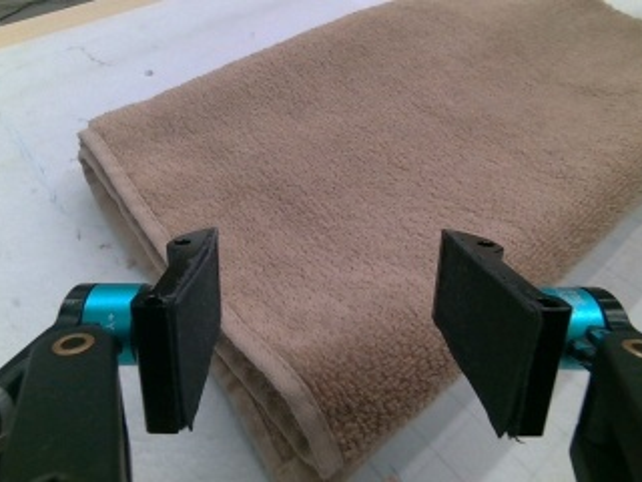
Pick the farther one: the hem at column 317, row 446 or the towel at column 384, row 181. The towel lies farther out.
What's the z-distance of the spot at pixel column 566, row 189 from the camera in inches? That's 7in.
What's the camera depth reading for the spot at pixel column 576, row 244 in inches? Approximately 7in.
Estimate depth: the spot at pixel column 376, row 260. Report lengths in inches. 6in.
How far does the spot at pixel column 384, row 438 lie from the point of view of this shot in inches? Estimated at 5in.
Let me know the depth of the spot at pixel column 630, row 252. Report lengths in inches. Its depth is about 8in.
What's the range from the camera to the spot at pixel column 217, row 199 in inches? Close to 7in.
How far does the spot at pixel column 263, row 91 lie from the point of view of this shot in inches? The spot at pixel column 263, row 91 sits about 8in away.
